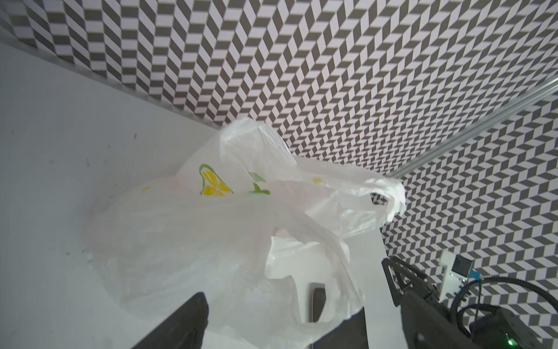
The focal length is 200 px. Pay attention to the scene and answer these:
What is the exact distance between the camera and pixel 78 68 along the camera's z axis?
0.42 m

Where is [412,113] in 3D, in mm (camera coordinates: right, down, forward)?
(403, -199, 625)

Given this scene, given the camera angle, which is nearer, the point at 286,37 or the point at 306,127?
the point at 286,37

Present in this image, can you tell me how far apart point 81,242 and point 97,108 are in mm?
262

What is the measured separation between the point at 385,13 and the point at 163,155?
550mm

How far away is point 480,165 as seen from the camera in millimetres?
676

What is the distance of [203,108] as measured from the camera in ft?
1.78

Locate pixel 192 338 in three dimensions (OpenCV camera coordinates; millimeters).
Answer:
(-39, 61, 81)

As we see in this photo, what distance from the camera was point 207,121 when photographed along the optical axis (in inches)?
22.79

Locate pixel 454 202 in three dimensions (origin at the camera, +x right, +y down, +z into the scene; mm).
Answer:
(629, 77, 730)

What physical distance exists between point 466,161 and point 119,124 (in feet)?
3.46

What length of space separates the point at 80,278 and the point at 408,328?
1.399ft

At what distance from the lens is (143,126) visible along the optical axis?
0.45 m

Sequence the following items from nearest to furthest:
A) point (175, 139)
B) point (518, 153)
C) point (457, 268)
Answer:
point (457, 268) → point (175, 139) → point (518, 153)

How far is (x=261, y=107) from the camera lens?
1.819ft

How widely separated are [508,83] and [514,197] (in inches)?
12.82

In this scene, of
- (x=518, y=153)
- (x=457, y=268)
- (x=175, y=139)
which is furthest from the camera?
(x=518, y=153)

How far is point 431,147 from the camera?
2.581 feet

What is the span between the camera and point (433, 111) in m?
0.62

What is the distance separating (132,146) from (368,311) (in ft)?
2.52

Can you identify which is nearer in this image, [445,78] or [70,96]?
[70,96]

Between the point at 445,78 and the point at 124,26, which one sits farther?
the point at 445,78

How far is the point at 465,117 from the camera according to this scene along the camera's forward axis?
25.86 inches
